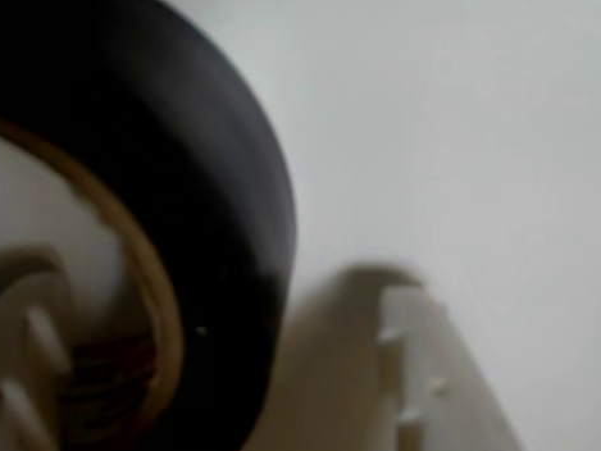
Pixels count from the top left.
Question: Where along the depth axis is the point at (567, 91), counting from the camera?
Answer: 0.08 meters.

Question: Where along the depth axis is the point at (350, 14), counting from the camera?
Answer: 0.08 meters.

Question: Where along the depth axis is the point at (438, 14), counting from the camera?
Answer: 0.08 meters.

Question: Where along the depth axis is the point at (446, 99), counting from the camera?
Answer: 0.09 meters.

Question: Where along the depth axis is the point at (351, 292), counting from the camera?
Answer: 0.10 meters.

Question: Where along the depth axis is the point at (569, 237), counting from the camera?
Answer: 0.09 meters.

